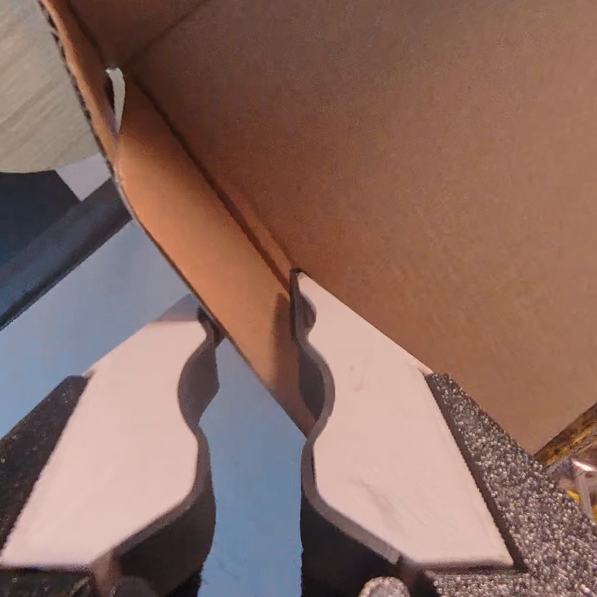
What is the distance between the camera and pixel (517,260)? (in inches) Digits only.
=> 8
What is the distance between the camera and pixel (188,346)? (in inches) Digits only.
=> 4
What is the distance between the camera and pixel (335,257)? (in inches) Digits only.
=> 7
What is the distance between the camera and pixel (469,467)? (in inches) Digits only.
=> 3
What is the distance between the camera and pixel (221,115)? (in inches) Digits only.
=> 6
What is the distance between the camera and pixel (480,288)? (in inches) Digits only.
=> 8
